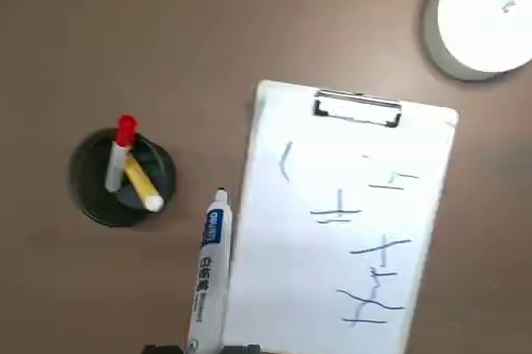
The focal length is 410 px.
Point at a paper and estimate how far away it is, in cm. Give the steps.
Pixel: (339, 205)
Edges: (240, 211), (428, 241)
Apparent size = sqrt((428 - 240)^2 + (241 - 211)^2) = 190 px
Physical size: about 21.9 cm
Distance = focal length * physical size / apparent size = 410 * 21.9 / 190 = 47.3 cm
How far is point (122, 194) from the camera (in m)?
0.461
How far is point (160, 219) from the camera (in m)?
0.475
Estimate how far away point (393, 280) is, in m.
0.477
